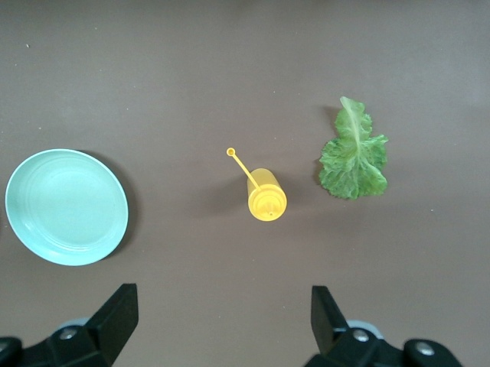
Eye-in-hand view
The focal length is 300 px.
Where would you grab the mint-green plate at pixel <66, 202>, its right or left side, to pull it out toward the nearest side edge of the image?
Left
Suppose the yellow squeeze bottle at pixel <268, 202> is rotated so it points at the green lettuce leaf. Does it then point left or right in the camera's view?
Right
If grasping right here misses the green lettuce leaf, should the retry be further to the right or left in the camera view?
Right
